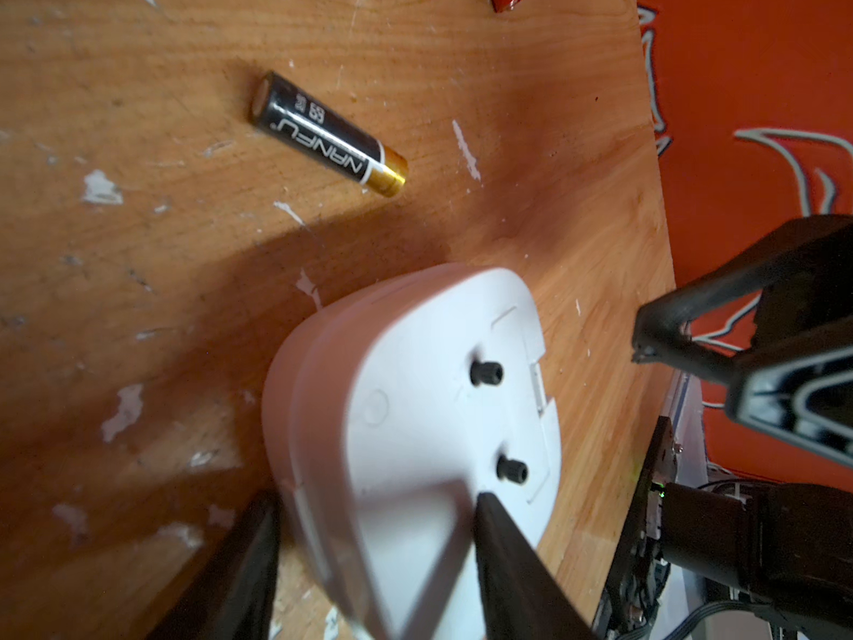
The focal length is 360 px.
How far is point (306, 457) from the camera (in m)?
0.077
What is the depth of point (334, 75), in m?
0.119
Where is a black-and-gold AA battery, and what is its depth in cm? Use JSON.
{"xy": [294, 117], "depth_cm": 9.4}
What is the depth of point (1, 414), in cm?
6.6
